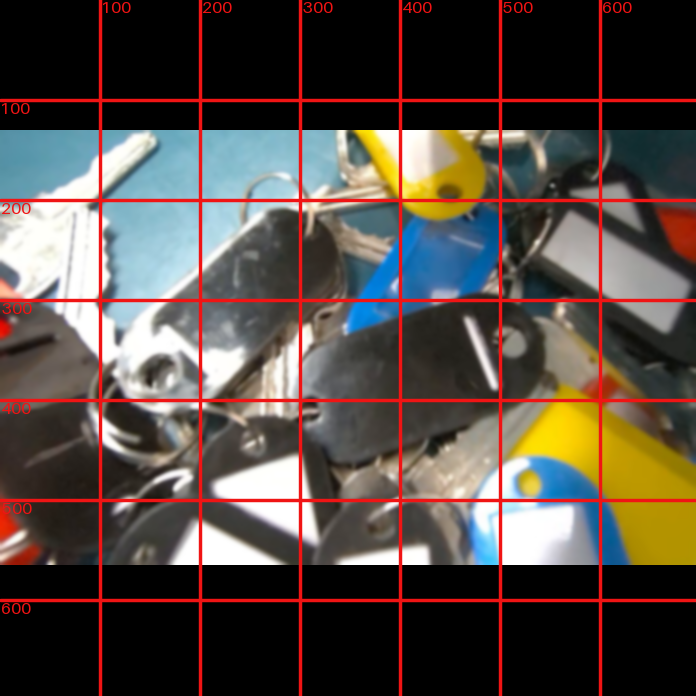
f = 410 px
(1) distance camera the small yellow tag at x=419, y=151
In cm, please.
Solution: 9.6 cm
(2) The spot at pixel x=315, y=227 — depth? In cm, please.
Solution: 9.1 cm
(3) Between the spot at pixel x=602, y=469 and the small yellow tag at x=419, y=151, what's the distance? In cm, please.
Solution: 7.4 cm
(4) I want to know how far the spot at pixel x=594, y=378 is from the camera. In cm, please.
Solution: 7.5 cm
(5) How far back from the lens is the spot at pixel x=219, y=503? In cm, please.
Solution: 6.8 cm
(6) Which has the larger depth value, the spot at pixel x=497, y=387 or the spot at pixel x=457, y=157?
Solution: the spot at pixel x=457, y=157
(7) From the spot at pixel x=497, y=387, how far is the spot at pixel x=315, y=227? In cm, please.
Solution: 5.0 cm
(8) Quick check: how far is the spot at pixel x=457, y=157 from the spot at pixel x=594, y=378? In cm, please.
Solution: 5.6 cm
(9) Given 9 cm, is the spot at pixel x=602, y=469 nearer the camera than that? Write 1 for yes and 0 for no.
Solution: 1
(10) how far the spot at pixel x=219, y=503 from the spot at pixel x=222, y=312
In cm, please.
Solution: 3.3 cm
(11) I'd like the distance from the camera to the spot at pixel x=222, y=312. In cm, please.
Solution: 8.4 cm
